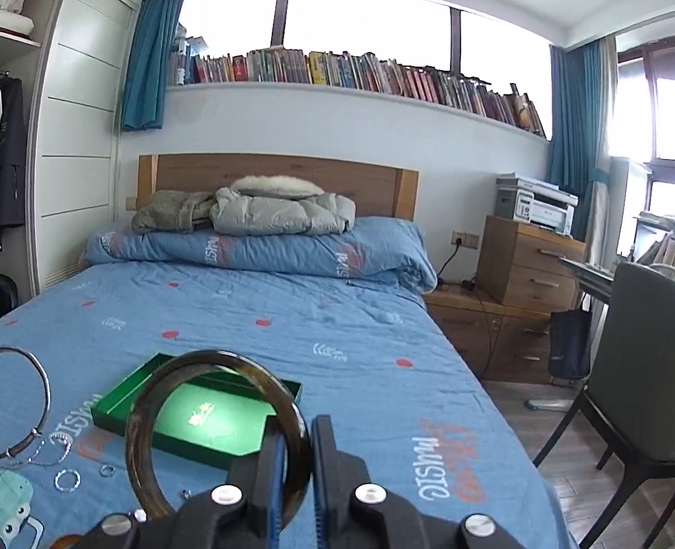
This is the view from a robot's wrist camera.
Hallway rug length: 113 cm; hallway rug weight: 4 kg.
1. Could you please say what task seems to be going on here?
Picking up or placing a bangle
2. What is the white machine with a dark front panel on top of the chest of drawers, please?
A printer
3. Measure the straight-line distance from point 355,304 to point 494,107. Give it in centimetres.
157 centimeters
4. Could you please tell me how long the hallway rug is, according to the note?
The hallway rug is 113 cm long.
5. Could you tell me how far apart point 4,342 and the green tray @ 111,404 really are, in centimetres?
50 centimeters
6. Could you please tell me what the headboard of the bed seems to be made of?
The headboard seems to be made of wood.
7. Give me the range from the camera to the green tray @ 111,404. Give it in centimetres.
48 centimeters
